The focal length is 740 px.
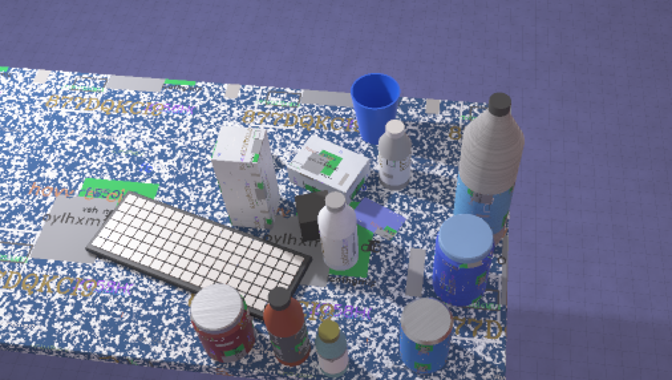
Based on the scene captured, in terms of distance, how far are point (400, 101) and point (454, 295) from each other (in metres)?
0.448

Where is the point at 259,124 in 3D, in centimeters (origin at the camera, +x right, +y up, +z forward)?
(-14.3, 12.4, 141.1)

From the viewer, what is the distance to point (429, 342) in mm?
1010

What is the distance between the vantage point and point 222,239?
124.1cm

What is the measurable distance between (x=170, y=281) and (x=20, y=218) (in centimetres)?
31.7

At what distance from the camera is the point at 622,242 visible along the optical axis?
2.183 m

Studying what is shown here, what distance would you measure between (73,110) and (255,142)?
0.500m

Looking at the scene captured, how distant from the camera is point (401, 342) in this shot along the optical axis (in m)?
1.063

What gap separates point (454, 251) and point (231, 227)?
1.322ft

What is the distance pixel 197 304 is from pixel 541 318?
50.09 inches

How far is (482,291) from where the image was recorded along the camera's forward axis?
1.146m

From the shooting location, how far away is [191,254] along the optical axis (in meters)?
1.228

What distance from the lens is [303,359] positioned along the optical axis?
111.3cm

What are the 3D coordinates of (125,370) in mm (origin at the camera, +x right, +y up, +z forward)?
(-574, -492, 2043)

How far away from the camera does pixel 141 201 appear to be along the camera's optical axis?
129.8 centimetres

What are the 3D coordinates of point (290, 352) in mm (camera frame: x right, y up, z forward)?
(-66, -237, 1078)

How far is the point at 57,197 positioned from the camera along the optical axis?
1.336 m
